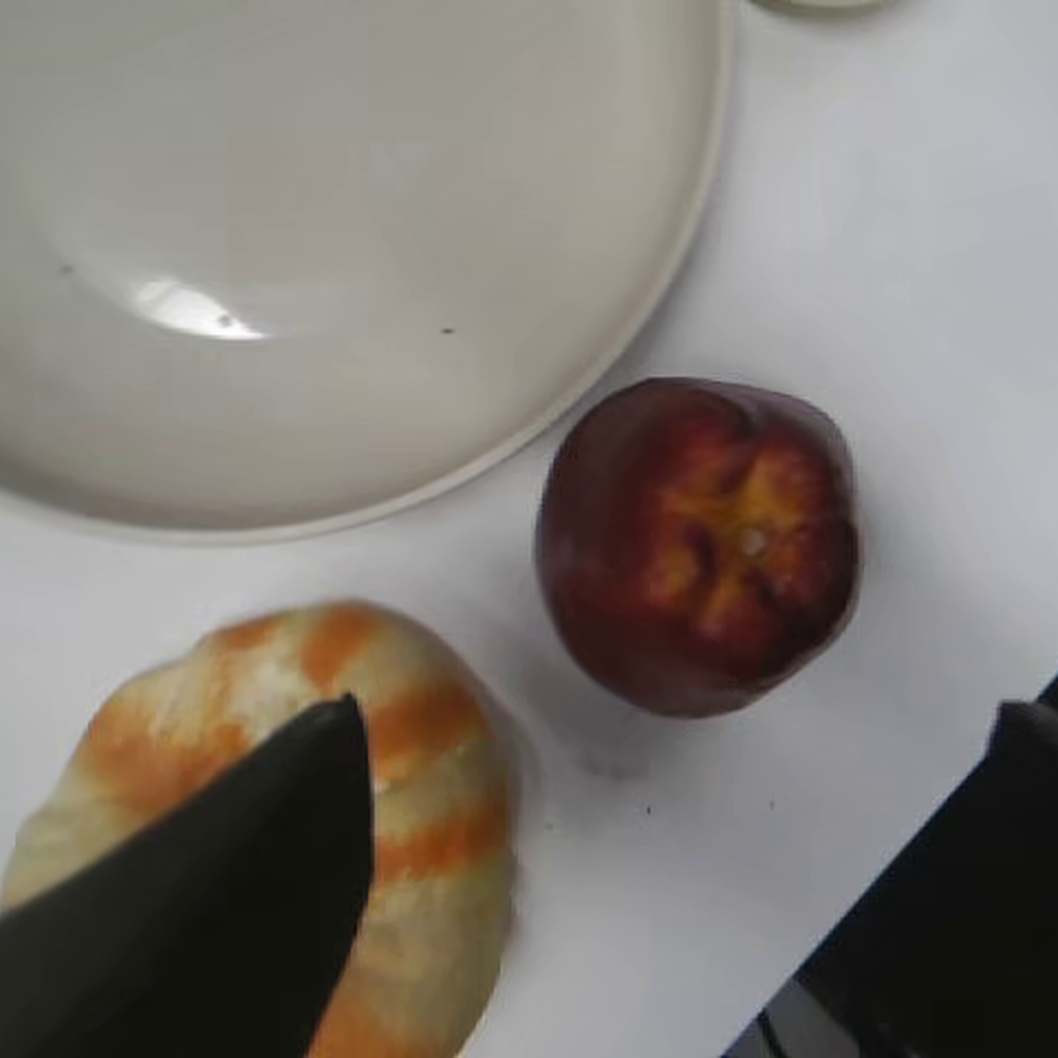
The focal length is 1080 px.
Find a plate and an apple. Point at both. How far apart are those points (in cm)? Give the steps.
Plate: at (289, 258), depth: about 24.8 cm
Apple: at (697, 519), depth: about 19.0 cm
Offset in the image plane: about 10.7 cm
Depth offset = 24.8 - 19.0 = 5.8 cm
Straight-line distance = sqrt(offset in the image plane^2 + depth offset^2) = sqrt(10.7^2 + 5.8^2) = 12.2 cm
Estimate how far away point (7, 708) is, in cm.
24.0
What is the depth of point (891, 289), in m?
0.277
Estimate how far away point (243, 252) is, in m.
0.246
